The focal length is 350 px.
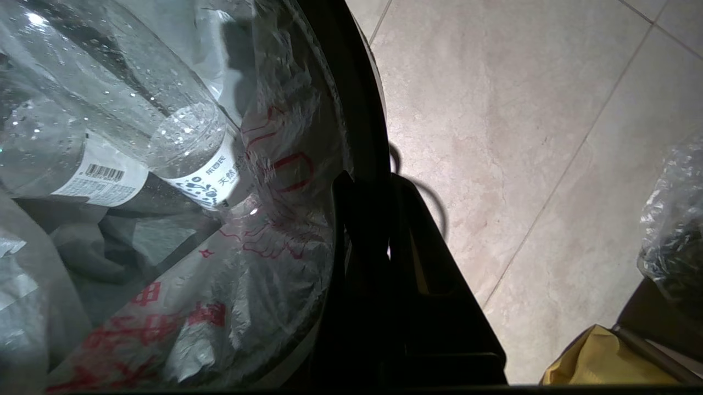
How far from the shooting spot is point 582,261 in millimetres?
503

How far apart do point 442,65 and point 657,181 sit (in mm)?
355

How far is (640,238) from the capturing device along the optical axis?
1.662 ft

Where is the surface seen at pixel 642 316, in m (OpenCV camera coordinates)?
(0.451, 0.182, 0.540)

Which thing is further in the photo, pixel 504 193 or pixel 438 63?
pixel 504 193

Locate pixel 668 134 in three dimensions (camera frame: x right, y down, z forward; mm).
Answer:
(425, -88, 467)

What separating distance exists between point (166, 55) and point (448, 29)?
31.6 cm

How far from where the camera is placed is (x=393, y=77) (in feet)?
1.32

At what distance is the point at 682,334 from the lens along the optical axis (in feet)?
1.79

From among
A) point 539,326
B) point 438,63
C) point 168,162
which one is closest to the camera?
point 168,162

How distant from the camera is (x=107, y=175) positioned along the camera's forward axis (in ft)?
0.67

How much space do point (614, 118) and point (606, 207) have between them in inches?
4.83

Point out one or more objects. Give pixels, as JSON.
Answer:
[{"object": "full trash bag", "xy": [164, 219]}]

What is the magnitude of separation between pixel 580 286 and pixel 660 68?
309 millimetres

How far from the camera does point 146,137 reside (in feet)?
0.67

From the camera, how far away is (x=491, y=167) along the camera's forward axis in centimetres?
44.7

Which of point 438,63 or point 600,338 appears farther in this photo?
point 600,338

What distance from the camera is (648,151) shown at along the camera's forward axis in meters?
0.47
